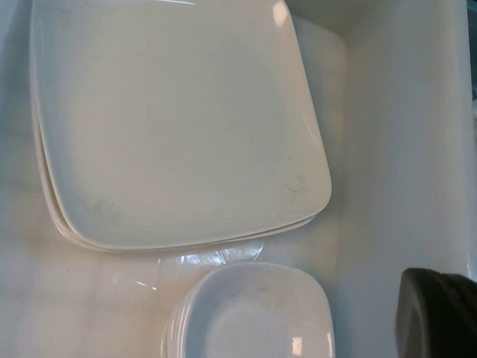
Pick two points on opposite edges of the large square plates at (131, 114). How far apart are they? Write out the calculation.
Actual span ≈ 24.3 cm
Opposite edges: (34, 121), (312, 103)
Span in the image = √((312 − 34)² + (121 − 103)²) = 279 px
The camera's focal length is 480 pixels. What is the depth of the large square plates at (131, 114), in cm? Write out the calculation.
Distance = focal length × actual span ÷ span in the image = 480 × 24.3 ÷ 279 = 41.8 cm
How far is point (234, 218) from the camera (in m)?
0.404
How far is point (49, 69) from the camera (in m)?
0.367
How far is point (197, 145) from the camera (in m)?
0.414
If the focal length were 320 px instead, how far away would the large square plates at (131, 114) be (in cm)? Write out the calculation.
Distance = focal length × actual span ÷ span in the image = 320 × 24.3 ÷ 279 = 27.9 cm
